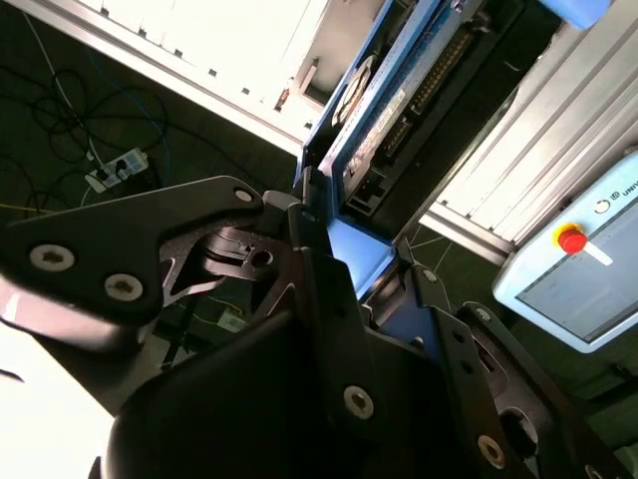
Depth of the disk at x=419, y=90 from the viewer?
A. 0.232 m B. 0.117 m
B.
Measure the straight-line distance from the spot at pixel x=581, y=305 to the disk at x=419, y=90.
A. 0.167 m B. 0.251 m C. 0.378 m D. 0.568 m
D.
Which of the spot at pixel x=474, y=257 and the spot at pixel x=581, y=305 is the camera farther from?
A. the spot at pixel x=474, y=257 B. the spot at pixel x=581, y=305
A.
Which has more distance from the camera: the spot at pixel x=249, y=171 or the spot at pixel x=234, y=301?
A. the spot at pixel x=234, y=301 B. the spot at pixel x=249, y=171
A.
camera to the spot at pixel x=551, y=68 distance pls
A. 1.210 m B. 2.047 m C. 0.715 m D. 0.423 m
D.
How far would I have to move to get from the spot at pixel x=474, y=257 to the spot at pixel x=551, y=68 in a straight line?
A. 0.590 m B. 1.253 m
B.
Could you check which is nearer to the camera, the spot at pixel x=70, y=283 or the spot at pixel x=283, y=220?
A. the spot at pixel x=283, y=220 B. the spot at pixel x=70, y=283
B.
